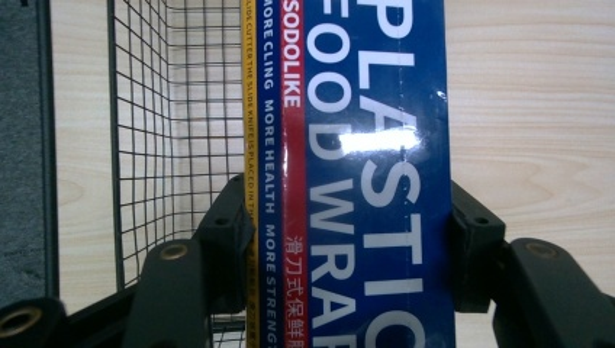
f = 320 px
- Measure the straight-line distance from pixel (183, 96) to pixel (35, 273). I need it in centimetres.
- Roughly 95.9 centimetres.
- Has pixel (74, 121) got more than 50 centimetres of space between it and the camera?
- No.
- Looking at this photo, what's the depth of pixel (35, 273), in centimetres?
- Roughly 84.9 centimetres.
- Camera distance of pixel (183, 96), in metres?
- Roughly 0.224 metres.
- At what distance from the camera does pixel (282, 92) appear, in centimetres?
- Roughly 6.5 centimetres.
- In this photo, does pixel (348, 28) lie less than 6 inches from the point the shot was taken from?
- Yes.
